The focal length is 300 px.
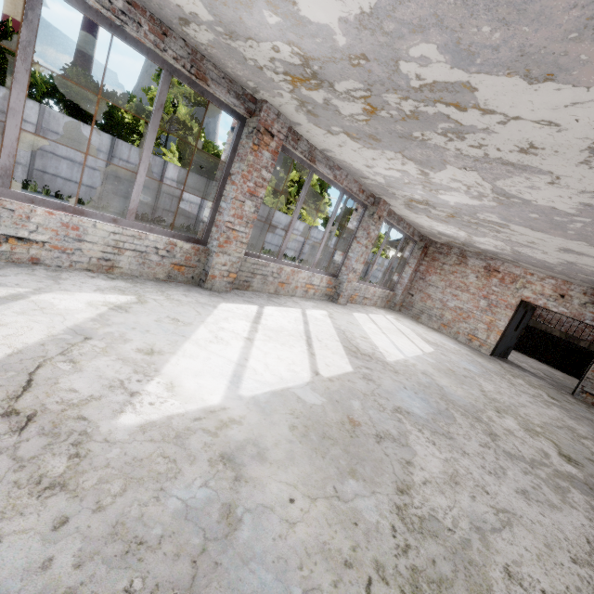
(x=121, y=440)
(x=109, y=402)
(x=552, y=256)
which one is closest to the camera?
(x=121, y=440)

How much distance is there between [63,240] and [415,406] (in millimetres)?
4959

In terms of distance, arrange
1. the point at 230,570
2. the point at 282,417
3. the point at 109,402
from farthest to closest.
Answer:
the point at 282,417, the point at 109,402, the point at 230,570

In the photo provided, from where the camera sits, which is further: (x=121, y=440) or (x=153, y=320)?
(x=153, y=320)

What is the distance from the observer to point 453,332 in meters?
11.3

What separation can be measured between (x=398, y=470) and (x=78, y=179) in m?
19.0

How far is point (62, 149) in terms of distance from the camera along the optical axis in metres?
14.3

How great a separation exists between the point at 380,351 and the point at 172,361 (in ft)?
13.4

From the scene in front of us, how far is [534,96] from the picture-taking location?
239cm

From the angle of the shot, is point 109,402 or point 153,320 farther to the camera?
point 153,320

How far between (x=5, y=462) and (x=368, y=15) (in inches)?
142

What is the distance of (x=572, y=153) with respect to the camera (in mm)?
2914

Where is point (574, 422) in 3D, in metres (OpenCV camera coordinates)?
(5.81, 2.63, 6.20)

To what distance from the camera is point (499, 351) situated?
10.9 meters

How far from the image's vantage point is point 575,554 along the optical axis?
236cm

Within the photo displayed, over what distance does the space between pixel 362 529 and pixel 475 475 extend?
172 cm

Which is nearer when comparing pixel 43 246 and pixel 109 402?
pixel 109 402

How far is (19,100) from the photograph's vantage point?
3.06m

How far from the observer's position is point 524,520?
2521mm

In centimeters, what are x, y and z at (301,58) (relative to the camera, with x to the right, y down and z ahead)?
(4, -251, 312)

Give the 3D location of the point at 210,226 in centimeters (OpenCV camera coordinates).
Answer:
(-151, -122, 517)

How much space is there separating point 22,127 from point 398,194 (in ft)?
54.2

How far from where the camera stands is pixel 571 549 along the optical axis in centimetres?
239
